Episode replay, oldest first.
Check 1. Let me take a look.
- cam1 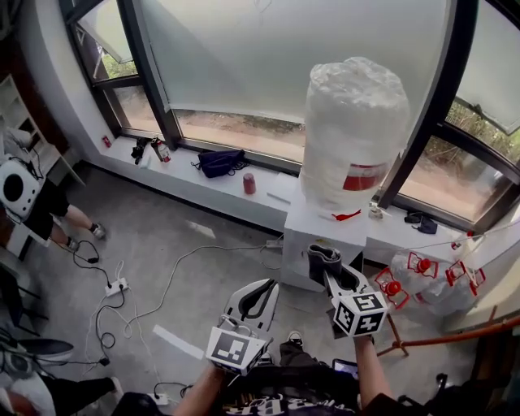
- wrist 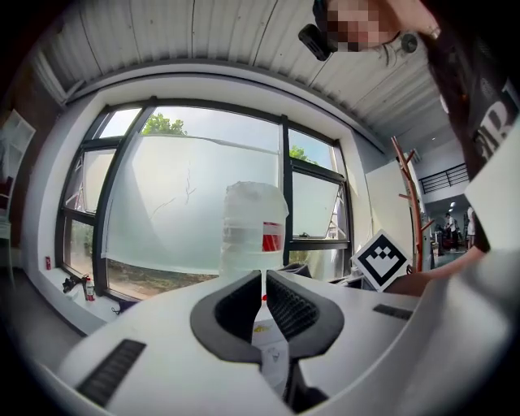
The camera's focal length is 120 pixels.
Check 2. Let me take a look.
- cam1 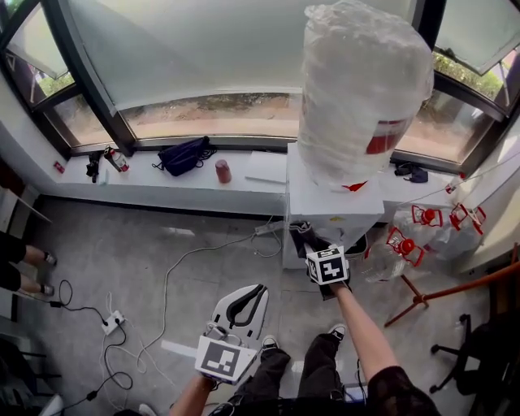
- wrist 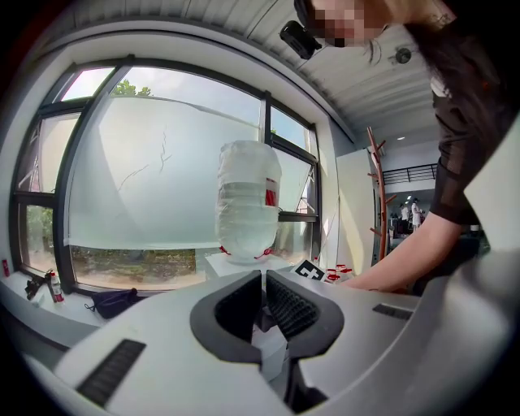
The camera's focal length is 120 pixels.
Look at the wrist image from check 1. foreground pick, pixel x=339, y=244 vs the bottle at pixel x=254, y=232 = bottle at pixel x=254, y=232
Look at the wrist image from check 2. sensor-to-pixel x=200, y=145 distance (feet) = 2.9
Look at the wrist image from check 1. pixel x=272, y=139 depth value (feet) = 4.2
